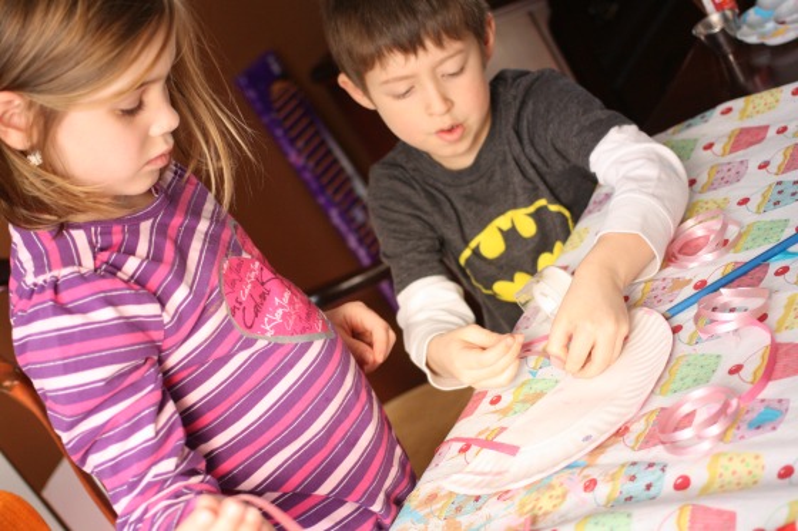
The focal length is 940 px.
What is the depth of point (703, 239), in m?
1.165
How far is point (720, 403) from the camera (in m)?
0.873
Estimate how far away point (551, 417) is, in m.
0.993
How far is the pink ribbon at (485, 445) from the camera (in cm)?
102.8
